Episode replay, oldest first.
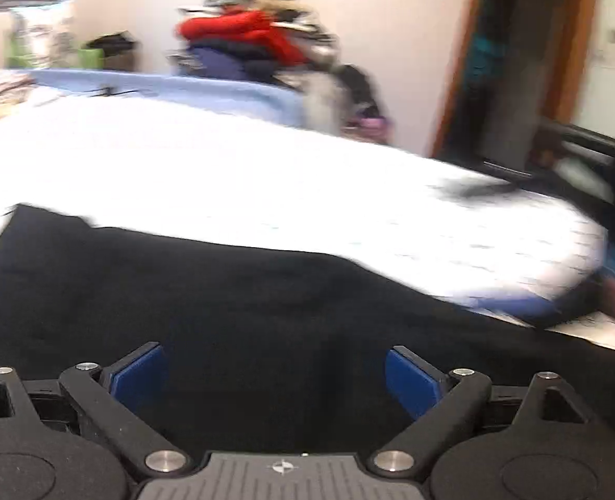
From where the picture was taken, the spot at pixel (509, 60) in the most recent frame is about 341 cm away.
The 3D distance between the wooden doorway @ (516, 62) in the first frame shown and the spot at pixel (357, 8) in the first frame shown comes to 223 cm.
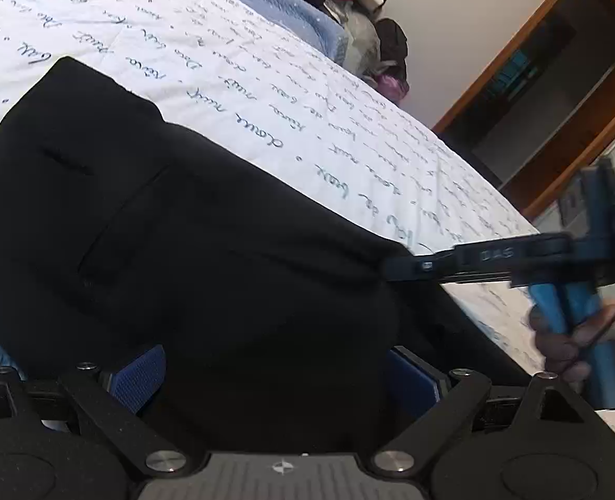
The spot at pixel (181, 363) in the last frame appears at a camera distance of 15 cm.
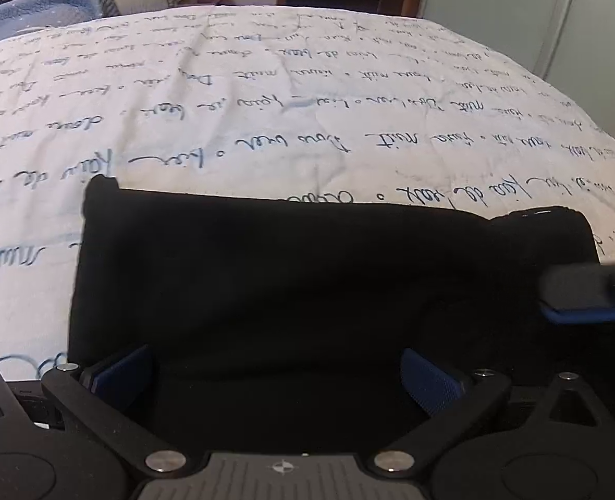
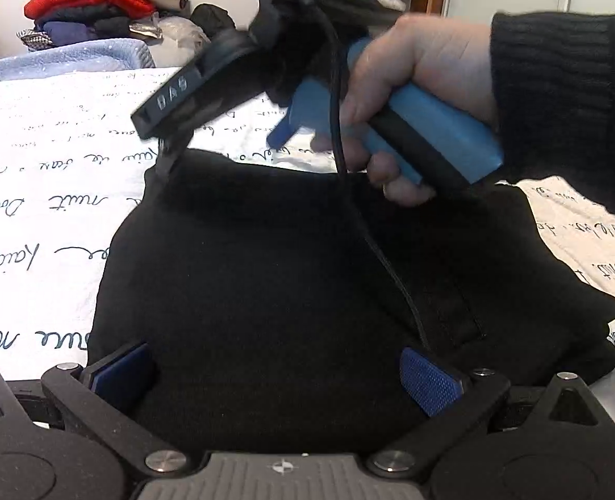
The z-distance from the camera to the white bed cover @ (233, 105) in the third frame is 28 cm.
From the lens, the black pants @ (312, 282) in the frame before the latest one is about 16 cm away.
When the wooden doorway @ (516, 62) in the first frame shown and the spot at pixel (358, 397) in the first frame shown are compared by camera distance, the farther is the wooden doorway @ (516, 62) in the first frame shown.
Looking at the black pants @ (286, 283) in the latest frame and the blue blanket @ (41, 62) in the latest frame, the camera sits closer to the black pants.
